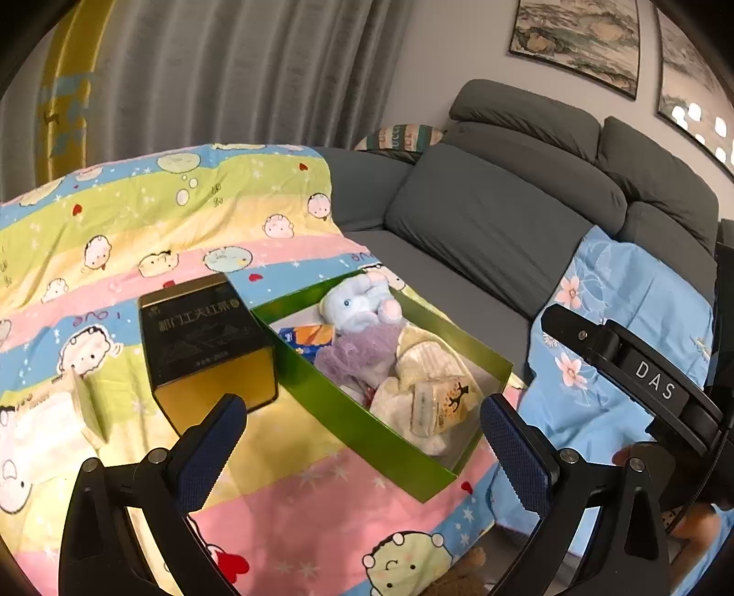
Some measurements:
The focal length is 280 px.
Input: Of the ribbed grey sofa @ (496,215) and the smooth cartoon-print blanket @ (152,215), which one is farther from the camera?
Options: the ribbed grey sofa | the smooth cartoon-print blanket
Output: the ribbed grey sofa
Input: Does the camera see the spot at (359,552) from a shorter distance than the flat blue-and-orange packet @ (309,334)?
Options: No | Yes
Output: Yes
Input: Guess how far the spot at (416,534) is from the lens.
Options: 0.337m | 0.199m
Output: 0.199m
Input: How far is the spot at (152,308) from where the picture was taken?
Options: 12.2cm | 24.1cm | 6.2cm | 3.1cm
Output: 24.1cm
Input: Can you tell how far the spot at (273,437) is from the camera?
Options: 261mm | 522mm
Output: 261mm
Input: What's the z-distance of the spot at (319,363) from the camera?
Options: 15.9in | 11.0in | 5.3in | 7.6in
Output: 11.0in
